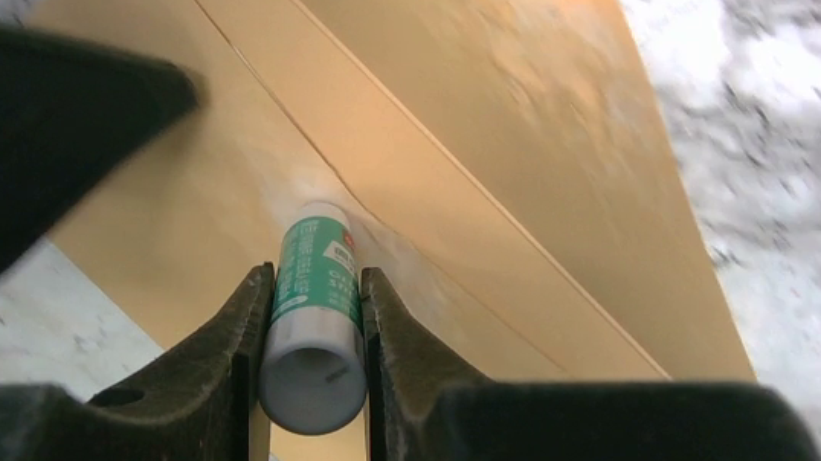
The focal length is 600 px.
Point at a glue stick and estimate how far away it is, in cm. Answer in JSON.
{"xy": [312, 371], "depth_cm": 10.9}
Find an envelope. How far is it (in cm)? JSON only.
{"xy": [403, 63], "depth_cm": 16.0}
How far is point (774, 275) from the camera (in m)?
0.158
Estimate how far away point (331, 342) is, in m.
0.107
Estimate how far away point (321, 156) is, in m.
0.169
